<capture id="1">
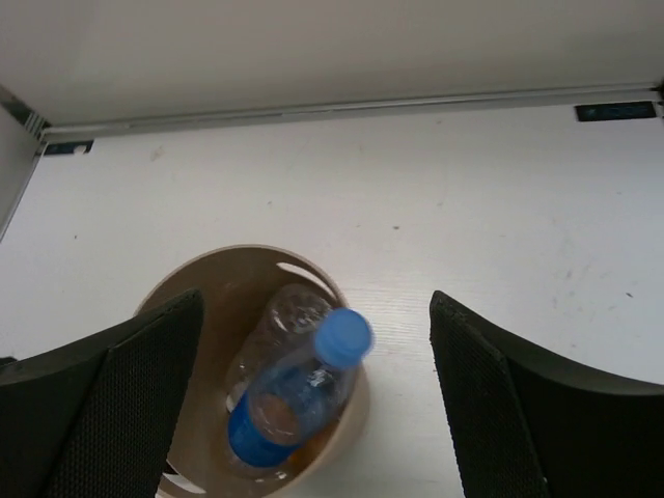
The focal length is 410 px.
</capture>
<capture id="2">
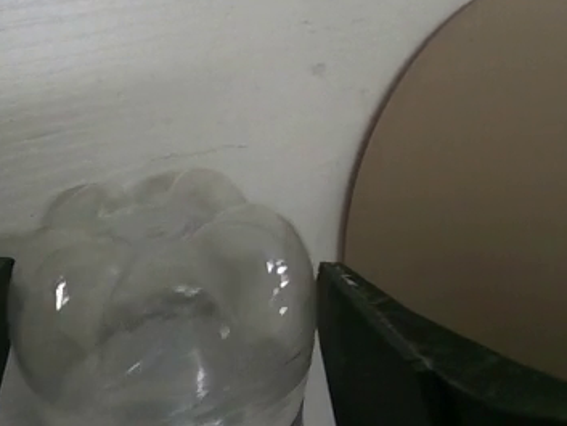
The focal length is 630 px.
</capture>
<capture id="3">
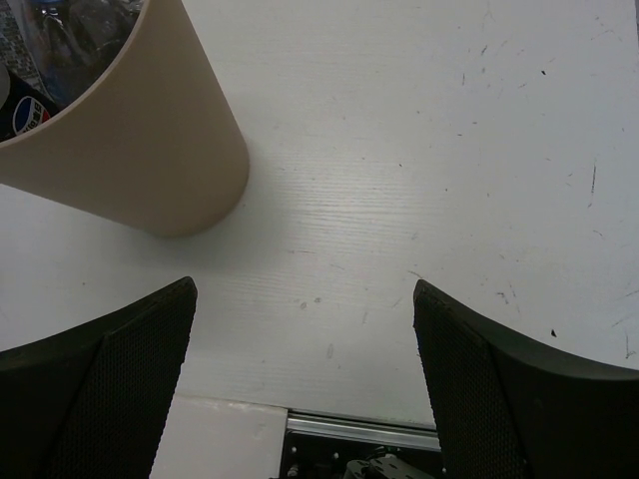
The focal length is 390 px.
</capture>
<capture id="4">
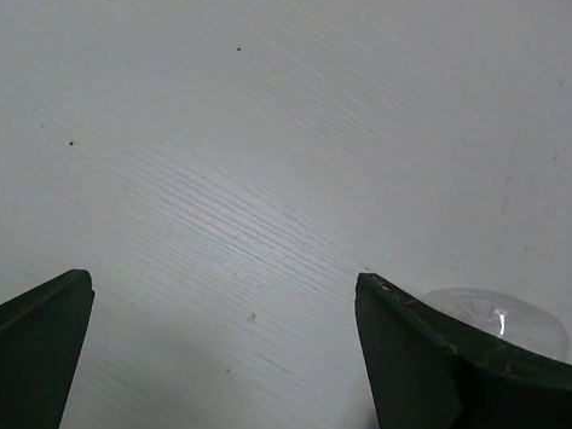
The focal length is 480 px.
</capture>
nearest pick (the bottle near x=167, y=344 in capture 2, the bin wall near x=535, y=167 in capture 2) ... the bottle
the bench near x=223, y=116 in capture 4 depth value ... 0.276m
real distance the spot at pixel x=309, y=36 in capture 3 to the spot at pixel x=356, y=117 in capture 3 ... 0.123m
